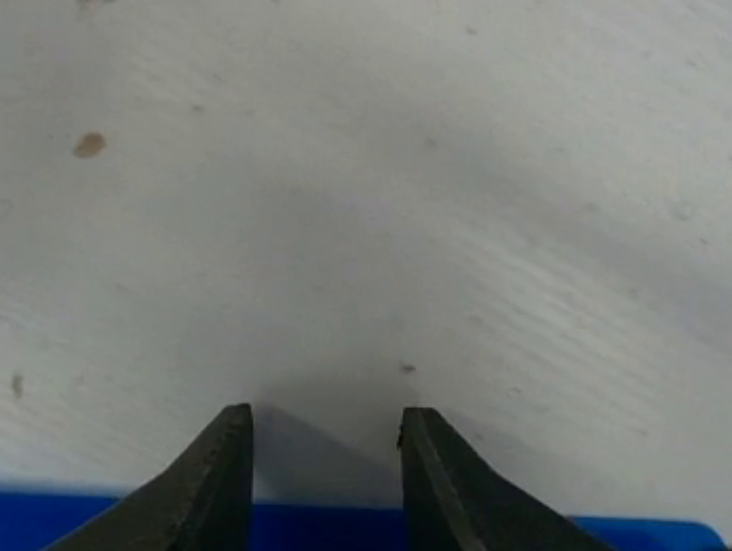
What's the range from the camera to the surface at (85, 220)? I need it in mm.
It's about 147 mm away.
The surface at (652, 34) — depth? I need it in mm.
Approximately 144 mm.
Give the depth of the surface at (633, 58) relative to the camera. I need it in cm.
14.5 cm.
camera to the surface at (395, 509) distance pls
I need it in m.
Depth: 0.151 m.
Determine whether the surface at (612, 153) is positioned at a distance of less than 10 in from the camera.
yes
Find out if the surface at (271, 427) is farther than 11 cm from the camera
yes
